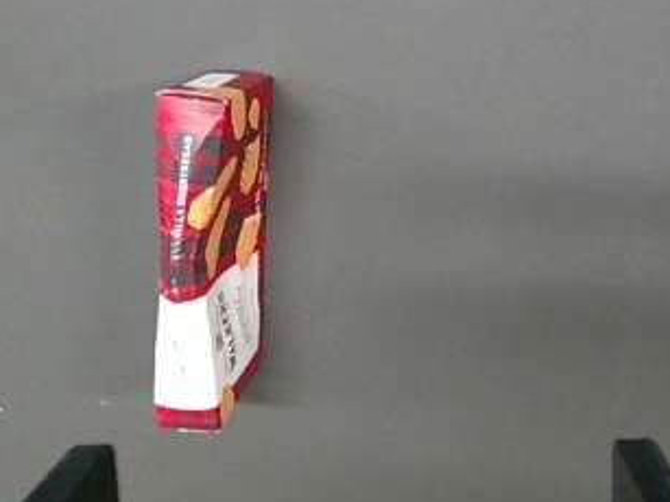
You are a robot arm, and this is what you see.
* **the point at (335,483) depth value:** 62.3 cm.
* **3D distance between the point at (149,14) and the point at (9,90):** 10.3 cm.
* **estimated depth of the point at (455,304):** 56.6 cm.
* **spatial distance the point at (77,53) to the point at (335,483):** 34.1 cm.
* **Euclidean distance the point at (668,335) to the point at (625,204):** 9.9 cm.
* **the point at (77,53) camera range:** 53.2 cm.
